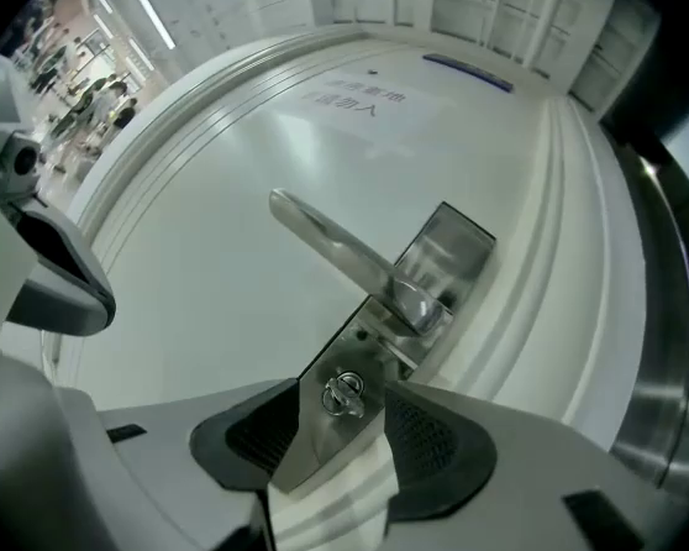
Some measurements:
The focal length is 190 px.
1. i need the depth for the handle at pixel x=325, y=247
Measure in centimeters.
11.0 cm.
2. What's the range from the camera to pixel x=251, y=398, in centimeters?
6.2 cm.
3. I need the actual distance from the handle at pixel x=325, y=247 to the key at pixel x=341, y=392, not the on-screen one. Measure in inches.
4.3 in.
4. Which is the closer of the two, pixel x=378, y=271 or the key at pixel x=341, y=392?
Pixel x=378, y=271.
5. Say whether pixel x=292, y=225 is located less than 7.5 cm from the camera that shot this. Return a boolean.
False
